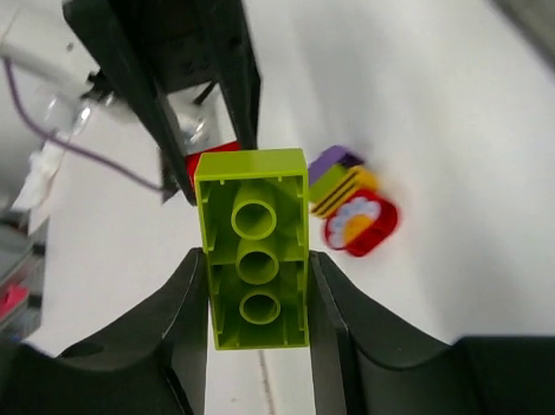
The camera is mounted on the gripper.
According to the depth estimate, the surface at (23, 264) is 94 cm from the camera.
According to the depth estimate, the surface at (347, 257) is 43 cm from the camera.
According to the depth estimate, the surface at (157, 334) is 8 cm from the camera.
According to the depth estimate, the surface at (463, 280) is 35 cm from the camera.
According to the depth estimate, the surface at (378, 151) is 44 cm from the camera.
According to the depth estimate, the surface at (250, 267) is 14 cm from the camera.
